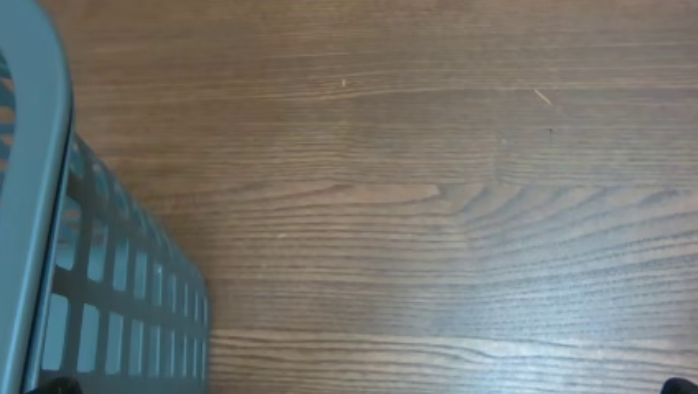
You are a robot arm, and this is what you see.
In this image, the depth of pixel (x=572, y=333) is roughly 0.388 m.
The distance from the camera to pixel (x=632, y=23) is 0.472 m.
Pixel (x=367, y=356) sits 0.401 m from the camera.
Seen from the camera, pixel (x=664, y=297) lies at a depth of 0.389 m.
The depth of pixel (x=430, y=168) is 0.447 m.
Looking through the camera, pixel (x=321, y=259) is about 0.431 m away.
